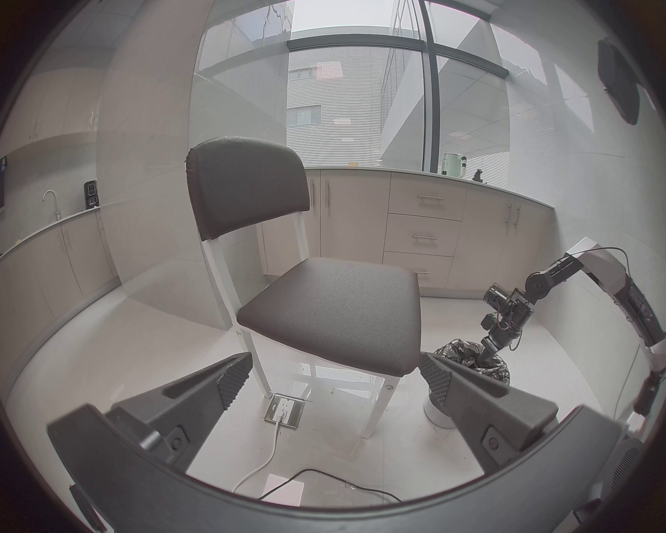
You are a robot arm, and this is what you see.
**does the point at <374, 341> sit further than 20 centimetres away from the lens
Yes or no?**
Yes

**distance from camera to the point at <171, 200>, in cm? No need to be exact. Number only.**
56

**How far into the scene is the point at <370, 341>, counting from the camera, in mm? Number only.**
281

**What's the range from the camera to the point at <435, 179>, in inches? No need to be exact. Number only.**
32

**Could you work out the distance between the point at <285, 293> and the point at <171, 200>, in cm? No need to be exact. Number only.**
67

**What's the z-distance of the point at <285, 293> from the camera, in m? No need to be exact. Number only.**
0.41

